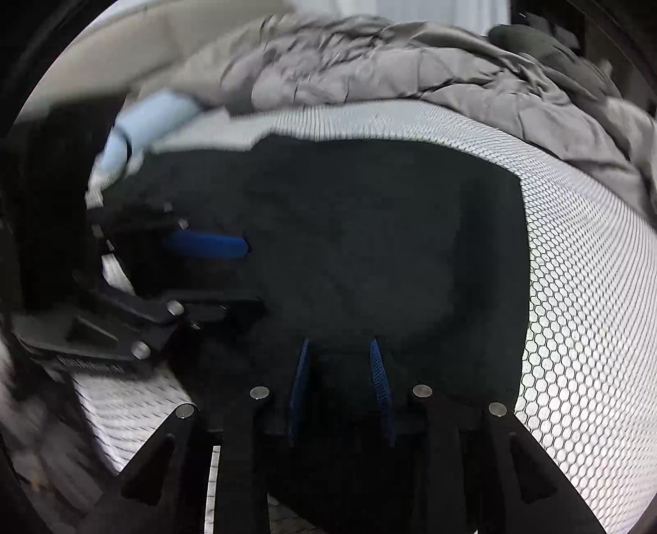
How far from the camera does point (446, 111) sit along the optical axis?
42.7 cm

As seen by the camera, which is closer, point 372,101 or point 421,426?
point 421,426

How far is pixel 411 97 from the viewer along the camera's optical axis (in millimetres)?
463

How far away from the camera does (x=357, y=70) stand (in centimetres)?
44.6

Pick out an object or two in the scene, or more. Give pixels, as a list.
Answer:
- pants [370,247]
- mattress [575,288]

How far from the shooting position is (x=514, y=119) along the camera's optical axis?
0.34 metres

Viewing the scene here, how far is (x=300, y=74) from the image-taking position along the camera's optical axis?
1.581 ft

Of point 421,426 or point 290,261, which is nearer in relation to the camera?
point 421,426

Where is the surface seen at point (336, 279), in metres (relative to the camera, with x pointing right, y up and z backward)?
(-0.001, 0.001, -0.169)

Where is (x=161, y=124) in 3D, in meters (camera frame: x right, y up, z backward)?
(-0.570, 0.505, -0.551)

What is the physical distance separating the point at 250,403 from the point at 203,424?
0.02 metres

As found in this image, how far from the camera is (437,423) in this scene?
0.06 m

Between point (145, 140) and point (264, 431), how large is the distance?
887 millimetres

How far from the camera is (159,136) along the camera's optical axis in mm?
563

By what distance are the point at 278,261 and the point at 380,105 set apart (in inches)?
19.30

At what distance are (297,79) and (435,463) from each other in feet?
2.32

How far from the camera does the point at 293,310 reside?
0.16 meters

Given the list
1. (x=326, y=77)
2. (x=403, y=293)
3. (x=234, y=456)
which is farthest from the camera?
(x=326, y=77)
